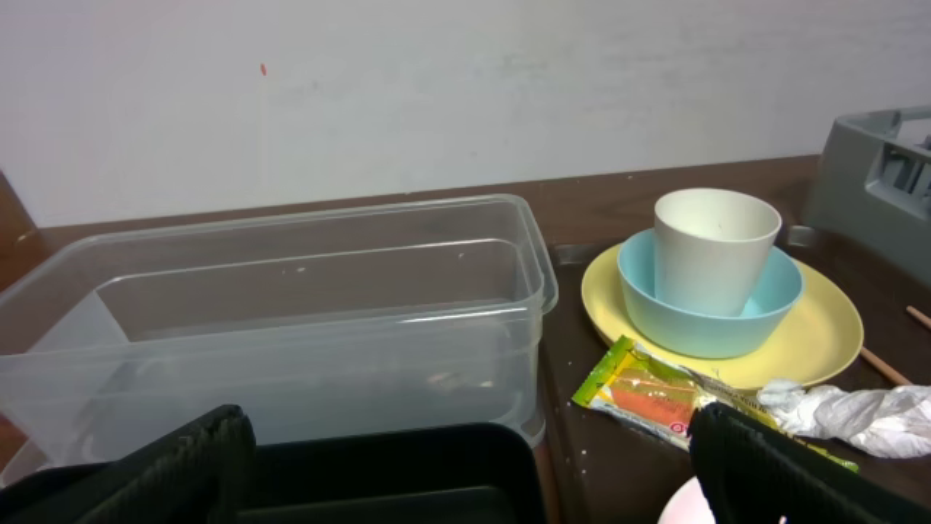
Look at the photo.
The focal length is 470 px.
> If x-coordinates increased from the right edge toward the left edge, would the white cup have a higher x-coordinate than the white tissue?
1. no
2. yes
2
> If the robot exchanged the positions of the white cup and the white tissue, would the white cup appear on the left or right of the white tissue?
1. left
2. right
2
> Coming at the snack wrapper from the side opposite the gripper: is that from the left or right in the image?
1. left
2. right
2
> If this photo were rotated 90 degrees clockwise, would the snack wrapper end up nearer the bottom or top?
1. bottom
2. top
1
> For a person standing where the camera is and facing the same way, which hand, right or left, is farther from the light blue bowl at column 700, row 335?
1. left
2. right
1
> With the camera turning leftward, would whatever is at the centre of the current view leave the shot earlier or later than the light blue bowl at column 700, row 335?
1. later
2. earlier
1
